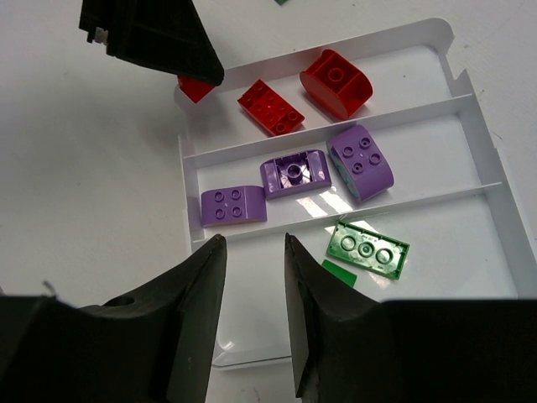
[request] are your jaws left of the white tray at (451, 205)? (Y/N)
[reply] Y
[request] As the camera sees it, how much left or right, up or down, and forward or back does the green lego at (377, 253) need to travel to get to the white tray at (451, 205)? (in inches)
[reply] Right 2.7 in, up 1.7 in and forward 0.3 in
